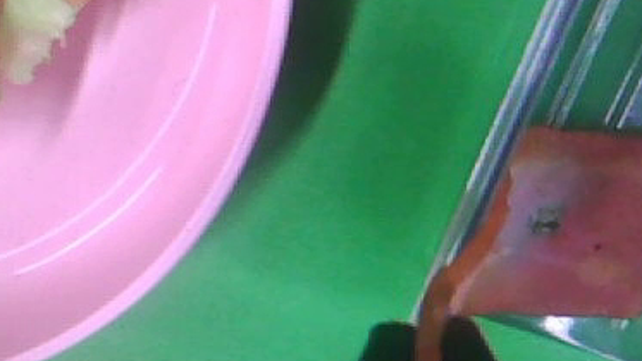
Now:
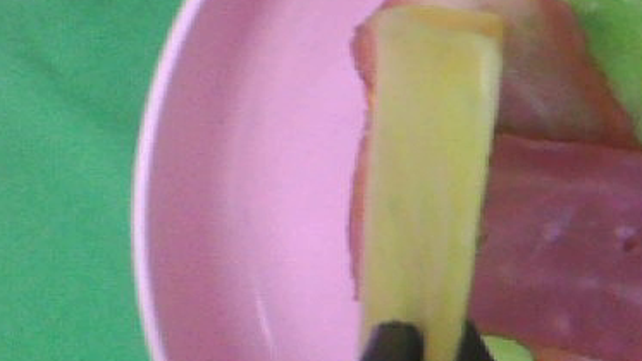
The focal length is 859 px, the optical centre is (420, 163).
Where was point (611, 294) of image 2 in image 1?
out of view
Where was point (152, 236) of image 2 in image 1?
out of view
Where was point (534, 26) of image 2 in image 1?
out of view
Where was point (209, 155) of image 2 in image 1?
out of view
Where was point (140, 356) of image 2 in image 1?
out of view
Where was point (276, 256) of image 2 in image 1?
out of view
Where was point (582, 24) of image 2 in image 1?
out of view
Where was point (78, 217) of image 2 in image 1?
out of view
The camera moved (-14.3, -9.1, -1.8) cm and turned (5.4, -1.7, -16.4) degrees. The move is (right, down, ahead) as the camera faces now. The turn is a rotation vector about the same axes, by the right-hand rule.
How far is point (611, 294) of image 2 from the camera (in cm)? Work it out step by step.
Match in image 1: out of view, so can't triangulate
Estimated depth: about 16.5 cm
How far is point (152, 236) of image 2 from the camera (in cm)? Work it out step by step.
Match in image 1: out of view, so can't triangulate
Estimated depth: about 18.6 cm
